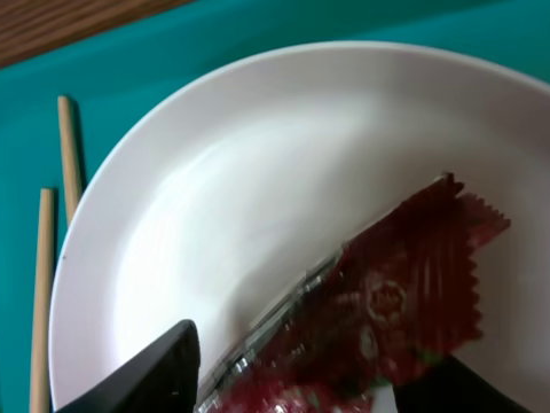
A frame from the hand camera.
> How far does the camera sit from the spot at <372, 239>?
A. 0.08 m
B. 0.04 m
C. 0.18 m
A
> Is the spot at <330, 39> out past 0.052 m from the camera?
A. No
B. Yes
B
> Which has the larger depth value, the spot at <220, 293> or the spot at <516, 364>?
A. the spot at <220, 293>
B. the spot at <516, 364>
A
> Measure how far the spot at <516, 364> and the spot at <330, 39> are from each other.
A. 0.60 m
B. 0.32 m
C. 0.09 m
D. 0.17 m
C
> Looking at this photo, what's the depth of the spot at <322, 160>?
A. 0.05 m
B. 0.07 m
C. 0.10 m
C
